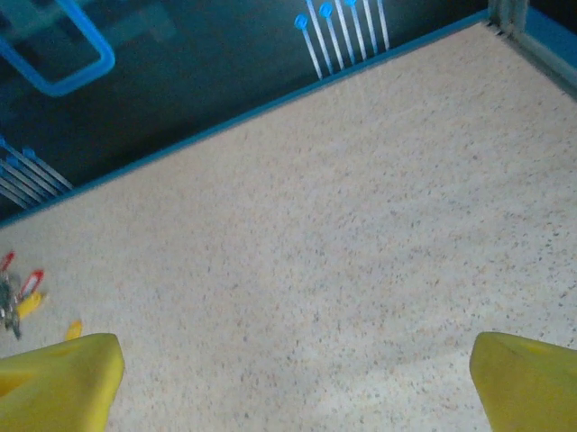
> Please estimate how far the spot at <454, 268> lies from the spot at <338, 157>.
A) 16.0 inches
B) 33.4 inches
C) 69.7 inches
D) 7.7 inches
D) 7.7 inches
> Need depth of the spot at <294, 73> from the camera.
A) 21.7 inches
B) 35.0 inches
A) 21.7 inches
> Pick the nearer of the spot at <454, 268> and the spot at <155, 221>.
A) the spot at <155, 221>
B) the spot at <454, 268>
B) the spot at <454, 268>
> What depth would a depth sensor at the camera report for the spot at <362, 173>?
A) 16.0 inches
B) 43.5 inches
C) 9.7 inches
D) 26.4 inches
A) 16.0 inches
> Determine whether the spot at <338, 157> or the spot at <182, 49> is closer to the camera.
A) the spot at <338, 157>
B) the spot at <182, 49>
A) the spot at <338, 157>
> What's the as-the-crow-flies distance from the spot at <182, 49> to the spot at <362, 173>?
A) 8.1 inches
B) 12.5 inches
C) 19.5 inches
B) 12.5 inches
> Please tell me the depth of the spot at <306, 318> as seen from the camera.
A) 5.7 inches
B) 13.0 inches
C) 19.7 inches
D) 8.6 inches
B) 13.0 inches
